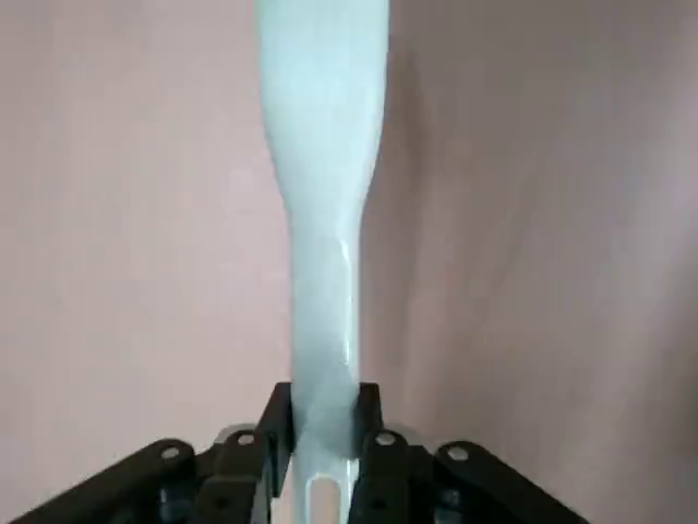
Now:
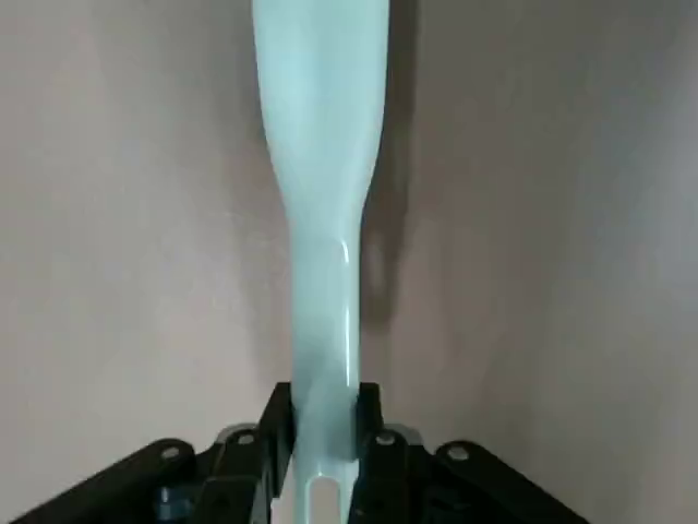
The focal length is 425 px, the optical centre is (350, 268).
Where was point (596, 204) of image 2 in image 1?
[504, 263]
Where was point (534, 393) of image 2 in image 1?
[464, 383]
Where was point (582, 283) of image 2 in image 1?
[496, 311]
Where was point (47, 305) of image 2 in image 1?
[148, 297]
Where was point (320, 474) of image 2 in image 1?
moved
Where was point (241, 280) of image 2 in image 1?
[277, 292]
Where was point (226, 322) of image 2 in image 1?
[263, 318]
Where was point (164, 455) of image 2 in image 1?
on the gripper
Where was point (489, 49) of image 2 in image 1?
[439, 170]
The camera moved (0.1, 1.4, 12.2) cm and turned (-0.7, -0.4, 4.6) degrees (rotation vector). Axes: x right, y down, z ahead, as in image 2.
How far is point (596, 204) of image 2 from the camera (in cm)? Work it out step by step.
Match in image 1: (504, 263)
Lens distortion: small
Corrected for the turn = (504, 263) rotated by (0.7, 0.4, -4.6) degrees = (506, 245)
Disparity in x = 506 - 596 = -90 px
Pixels from centre = 506 - 350 = 156 px
Depth = (focal length * move right - pixels from centre * move ahead) / disparity = (425 * 0.1 - 156 * 12.2) / (-90) = (42.5 - 1903.2) / (-90) = -1860.7 / (-90) = 20.7 cm
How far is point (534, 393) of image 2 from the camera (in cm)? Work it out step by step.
Match in image 1: (464, 383)
Lens distortion: small
Corrected for the turn = (464, 383) rotated by (0.7, 0.4, -4.6) degrees = (475, 368)
Disparity in x = 475 - 534 = -59 px
Pixels from centre = 475 - 350 = 125 px
Depth = (focal length * move right - pixels from centre * move ahead) / disparity = (425 * 0.1 - 125 * 12.2) / (-59) = (42.5 - 1525) / (-59) = -1482.5 / (-59) = 25.1 cm
